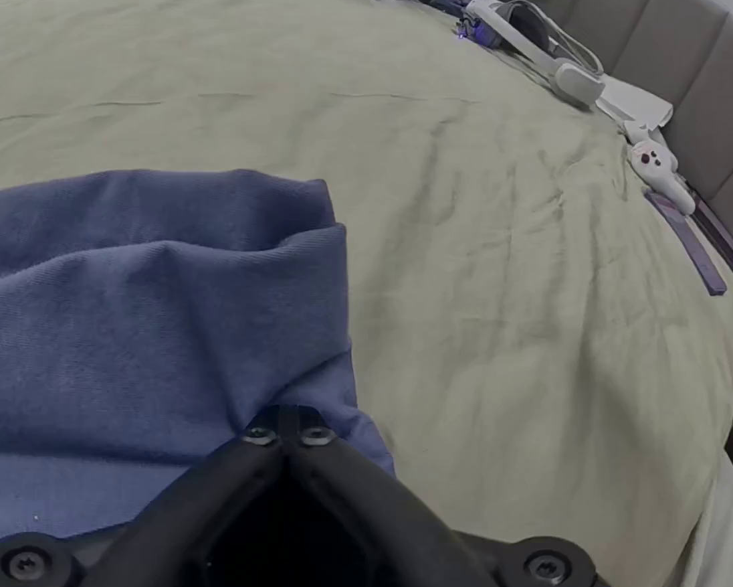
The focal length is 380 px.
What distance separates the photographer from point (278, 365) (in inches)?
4.05

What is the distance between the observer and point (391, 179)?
8.98 inches

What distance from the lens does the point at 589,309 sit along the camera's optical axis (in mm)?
225

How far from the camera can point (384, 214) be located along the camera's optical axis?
207mm

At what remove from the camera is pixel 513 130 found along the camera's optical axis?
35.6cm

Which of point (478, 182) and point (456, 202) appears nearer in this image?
point (456, 202)

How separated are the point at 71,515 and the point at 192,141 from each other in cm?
19.6

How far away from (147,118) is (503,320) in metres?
0.241

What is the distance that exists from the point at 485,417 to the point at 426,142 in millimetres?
205

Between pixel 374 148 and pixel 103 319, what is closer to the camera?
pixel 103 319

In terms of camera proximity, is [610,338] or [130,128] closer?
[130,128]

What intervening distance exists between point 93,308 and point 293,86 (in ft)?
0.819

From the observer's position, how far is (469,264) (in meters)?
0.209

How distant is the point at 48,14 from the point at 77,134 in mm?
329

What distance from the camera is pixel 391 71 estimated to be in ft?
1.145

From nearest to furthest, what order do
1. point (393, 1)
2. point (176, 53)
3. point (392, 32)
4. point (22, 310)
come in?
point (22, 310) → point (176, 53) → point (392, 32) → point (393, 1)

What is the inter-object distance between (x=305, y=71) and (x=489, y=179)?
0.181m

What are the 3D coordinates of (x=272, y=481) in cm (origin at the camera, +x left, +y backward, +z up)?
(2.0, -8.1, -4.5)

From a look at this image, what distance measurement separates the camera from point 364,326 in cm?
16.2

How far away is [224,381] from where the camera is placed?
98 millimetres

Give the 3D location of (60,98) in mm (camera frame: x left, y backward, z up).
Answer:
(207, -176, 131)

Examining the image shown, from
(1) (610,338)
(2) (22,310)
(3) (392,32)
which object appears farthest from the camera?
(3) (392,32)

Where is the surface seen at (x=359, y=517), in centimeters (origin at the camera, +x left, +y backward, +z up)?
(0.0, -6.7, -4.4)
